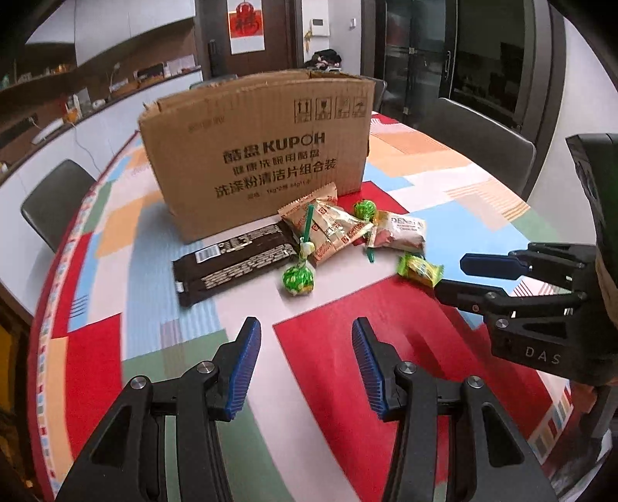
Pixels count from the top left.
Calculate the distance from the dark chocolate bar at (235, 258) to pixel (290, 373). Reply in plain English.
That's roughly 0.109 m.
Taking 0.5 m as the threshold, is the dark chocolate bar at (235, 258) beyond it from the camera? Answer yes or no.
No.
Guess how far pixel (443, 419) is from the lens. Reply in plain English.
Roughly 0.120 m from the viewpoint.
Determine the additional camera distance of pixel (399, 205) over pixel (187, 347). Reply in plain English.
That's about 0.113 m.
